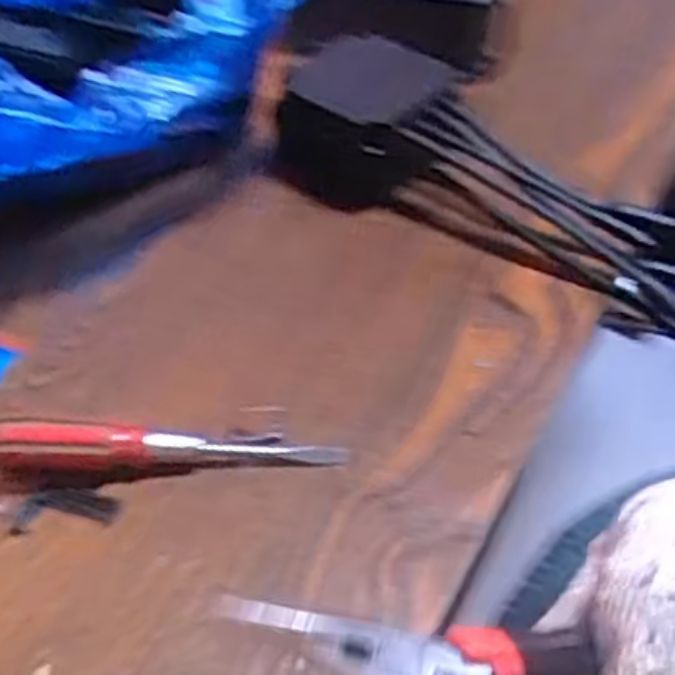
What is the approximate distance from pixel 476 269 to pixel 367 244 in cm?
5.6

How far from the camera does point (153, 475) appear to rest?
14.97 inches

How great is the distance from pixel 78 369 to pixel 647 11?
554 mm

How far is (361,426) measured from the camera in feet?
1.338

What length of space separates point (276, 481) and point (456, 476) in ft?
0.236

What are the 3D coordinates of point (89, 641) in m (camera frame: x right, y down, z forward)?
(-0.088, 0.109, 0.331)

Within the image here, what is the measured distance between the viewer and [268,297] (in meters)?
0.457

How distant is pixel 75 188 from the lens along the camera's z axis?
49.4 centimetres

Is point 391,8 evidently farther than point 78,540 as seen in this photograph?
Yes

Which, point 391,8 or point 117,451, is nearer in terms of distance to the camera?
point 117,451

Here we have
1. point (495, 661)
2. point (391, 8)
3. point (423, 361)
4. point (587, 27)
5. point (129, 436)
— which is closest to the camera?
point (495, 661)

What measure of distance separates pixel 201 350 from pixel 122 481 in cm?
7.8

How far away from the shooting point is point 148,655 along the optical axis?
0.328 meters

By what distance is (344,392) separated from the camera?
422mm

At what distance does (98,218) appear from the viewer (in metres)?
0.504

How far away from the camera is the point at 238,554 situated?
0.360 m

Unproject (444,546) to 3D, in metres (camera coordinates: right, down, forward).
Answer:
(0.040, 0.079, 0.362)

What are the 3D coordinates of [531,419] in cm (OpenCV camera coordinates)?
(8.0, 3.5, 40.9)

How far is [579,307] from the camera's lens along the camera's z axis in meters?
0.451

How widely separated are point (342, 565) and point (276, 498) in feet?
0.135

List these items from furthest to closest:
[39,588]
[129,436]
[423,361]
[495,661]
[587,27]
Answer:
[587,27], [423,361], [129,436], [39,588], [495,661]

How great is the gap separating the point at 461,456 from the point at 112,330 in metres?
0.170
